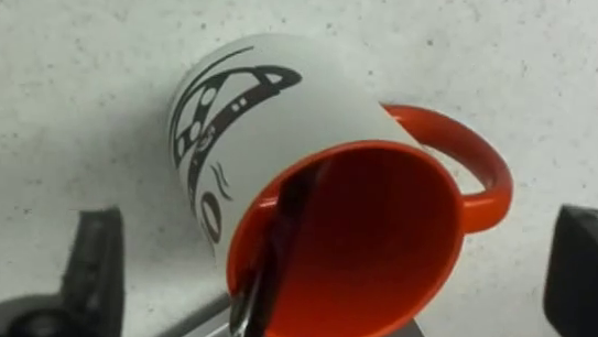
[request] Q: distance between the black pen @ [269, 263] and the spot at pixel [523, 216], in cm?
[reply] 19.9 centimetres
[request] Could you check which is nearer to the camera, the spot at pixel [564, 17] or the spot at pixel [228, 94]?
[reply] The spot at pixel [228, 94]
